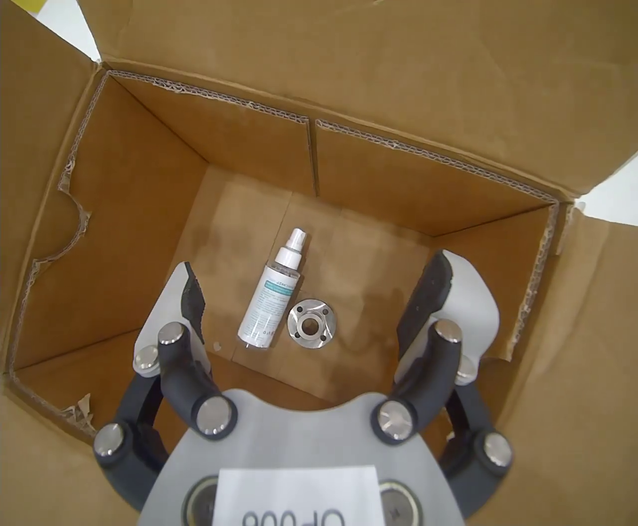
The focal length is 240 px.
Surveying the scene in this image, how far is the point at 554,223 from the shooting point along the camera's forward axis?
123mm

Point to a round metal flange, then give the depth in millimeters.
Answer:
(312, 325), 268 millimeters

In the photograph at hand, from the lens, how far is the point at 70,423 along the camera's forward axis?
138 millimetres

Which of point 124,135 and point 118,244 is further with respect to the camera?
point 118,244

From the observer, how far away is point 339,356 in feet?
0.908

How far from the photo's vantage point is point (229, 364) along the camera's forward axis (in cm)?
27.9

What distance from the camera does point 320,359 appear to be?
27.8 cm

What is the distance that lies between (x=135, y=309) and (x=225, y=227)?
132 mm

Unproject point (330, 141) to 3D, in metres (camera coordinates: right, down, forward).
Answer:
(0.013, -0.072, 0.151)

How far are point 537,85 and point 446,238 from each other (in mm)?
171

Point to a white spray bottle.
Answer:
[272,298]

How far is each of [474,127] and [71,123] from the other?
0.233m

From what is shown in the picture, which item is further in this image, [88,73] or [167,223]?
[167,223]

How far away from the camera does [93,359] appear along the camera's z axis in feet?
0.651

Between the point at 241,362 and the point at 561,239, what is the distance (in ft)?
1.004

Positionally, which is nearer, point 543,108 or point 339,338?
point 543,108

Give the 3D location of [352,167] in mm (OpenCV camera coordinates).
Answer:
(31, -64, 174)

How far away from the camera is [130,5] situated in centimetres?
9.9

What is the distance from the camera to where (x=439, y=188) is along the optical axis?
15.8cm
